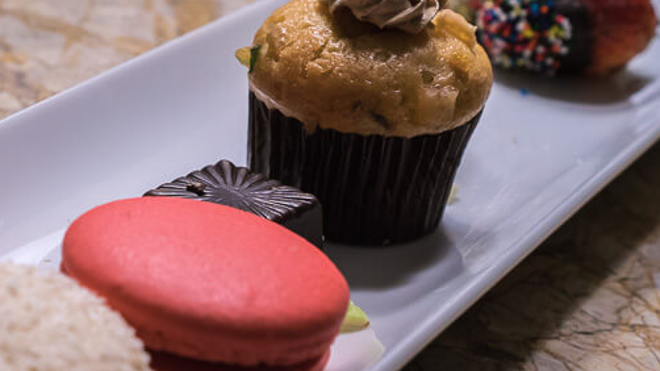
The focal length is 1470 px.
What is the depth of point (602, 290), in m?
0.280
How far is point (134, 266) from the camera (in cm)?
22.3
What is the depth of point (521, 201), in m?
0.296
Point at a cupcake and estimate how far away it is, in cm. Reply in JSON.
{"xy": [368, 91], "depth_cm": 26.5}
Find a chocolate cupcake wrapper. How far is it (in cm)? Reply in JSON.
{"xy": [360, 174], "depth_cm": 27.5}
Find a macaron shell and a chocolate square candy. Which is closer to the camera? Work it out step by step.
Macaron shell: at (209, 279), depth ≈ 22.2 cm
Chocolate square candy: at (251, 196), depth ≈ 25.5 cm
Compare the depths: 22.2 < 25.5
Closer: macaron shell
